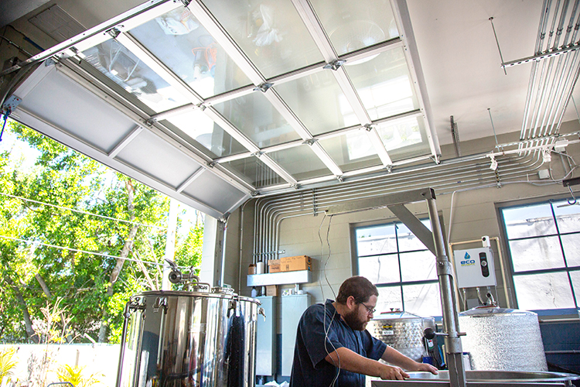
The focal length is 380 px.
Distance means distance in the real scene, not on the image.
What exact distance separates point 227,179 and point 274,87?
2074 mm

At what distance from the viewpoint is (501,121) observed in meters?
5.53

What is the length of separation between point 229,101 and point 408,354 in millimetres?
3174

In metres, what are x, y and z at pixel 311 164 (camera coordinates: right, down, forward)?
(0.31, -0.42, 5.46)

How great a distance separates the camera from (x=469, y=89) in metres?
4.83

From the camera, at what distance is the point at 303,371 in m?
2.16

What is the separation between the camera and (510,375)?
1925 millimetres

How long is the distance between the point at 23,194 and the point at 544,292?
1341 cm

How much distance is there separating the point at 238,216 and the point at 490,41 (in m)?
4.51

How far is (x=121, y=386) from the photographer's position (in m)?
3.21

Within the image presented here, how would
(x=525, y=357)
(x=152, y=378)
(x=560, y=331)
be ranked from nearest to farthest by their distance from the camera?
(x=152, y=378)
(x=525, y=357)
(x=560, y=331)

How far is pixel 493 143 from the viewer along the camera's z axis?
229 inches

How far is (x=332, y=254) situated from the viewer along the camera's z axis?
243 inches

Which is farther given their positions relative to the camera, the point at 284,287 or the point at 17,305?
the point at 17,305

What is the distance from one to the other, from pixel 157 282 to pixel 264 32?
1133 centimetres

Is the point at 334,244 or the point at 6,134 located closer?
the point at 334,244

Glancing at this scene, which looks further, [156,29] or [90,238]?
[90,238]

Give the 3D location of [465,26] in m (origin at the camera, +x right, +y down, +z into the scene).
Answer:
(1.79, -1.71, 3.86)

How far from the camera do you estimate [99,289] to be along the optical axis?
40.5ft

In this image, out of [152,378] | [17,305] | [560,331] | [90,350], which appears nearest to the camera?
[152,378]

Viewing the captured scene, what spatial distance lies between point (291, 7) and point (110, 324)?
496 inches

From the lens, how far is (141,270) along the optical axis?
44.6 ft

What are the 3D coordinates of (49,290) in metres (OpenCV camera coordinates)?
(-7.71, 3.12, 12.11)
